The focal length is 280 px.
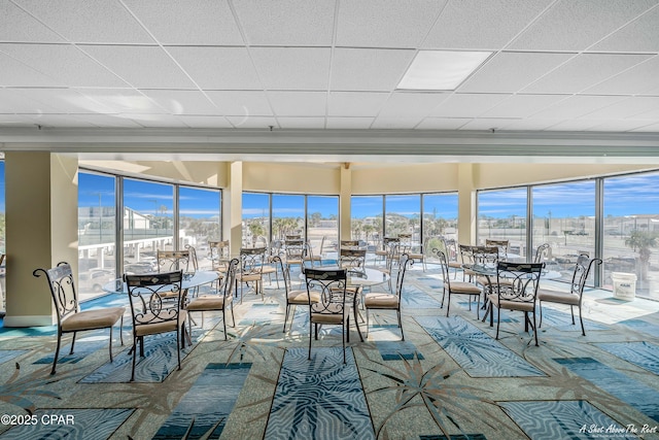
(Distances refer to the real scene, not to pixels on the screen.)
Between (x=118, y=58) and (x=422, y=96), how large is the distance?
3000 mm

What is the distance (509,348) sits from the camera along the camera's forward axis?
11.4ft

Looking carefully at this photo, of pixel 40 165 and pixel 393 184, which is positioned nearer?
pixel 40 165

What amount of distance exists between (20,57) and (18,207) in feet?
9.64

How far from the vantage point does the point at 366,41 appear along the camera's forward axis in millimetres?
2232

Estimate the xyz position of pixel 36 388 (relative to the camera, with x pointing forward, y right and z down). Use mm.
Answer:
(2682, -2789, 1608)

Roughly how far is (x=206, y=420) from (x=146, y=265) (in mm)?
2869

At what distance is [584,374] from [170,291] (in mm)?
5137

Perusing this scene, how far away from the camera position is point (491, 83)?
292cm

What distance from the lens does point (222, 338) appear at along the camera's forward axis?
12.2 ft

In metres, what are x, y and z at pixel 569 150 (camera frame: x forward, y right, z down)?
(4.65, 3.97, -1.14)

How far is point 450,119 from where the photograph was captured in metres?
3.99

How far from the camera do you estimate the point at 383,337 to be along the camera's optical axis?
149 inches

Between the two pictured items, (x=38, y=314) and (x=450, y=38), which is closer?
(x=450, y=38)

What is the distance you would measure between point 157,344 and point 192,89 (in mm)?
3116

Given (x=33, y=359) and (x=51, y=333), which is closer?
(x=33, y=359)

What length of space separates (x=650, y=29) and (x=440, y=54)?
57.0 inches

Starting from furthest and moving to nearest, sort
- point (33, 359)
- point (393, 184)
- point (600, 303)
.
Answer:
point (393, 184), point (600, 303), point (33, 359)

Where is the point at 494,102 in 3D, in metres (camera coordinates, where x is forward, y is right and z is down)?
(3.40, 1.99, -1.42)

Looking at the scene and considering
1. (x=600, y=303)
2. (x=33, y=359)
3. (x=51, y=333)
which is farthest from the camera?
(x=600, y=303)

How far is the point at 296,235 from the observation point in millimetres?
8711

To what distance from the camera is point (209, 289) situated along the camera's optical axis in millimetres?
6223

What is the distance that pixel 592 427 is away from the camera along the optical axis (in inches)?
86.0
